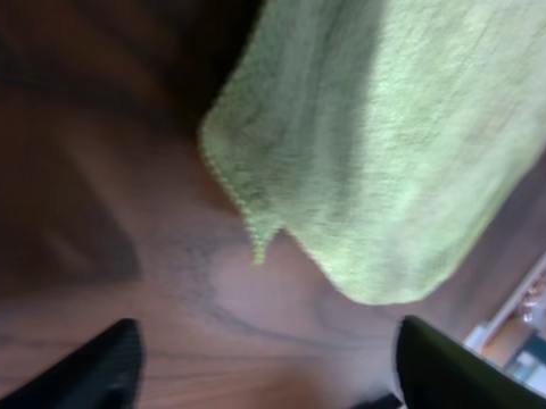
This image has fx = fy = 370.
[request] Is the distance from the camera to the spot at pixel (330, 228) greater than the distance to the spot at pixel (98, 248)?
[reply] Yes
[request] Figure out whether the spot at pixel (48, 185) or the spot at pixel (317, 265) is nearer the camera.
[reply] The spot at pixel (48, 185)
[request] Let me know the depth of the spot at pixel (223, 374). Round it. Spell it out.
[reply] Eighteen centimetres
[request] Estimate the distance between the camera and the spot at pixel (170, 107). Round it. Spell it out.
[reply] Nine centimetres
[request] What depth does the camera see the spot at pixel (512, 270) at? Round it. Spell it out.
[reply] Seventy-one centimetres
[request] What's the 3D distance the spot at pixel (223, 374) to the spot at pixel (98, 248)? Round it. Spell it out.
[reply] Eleven centimetres
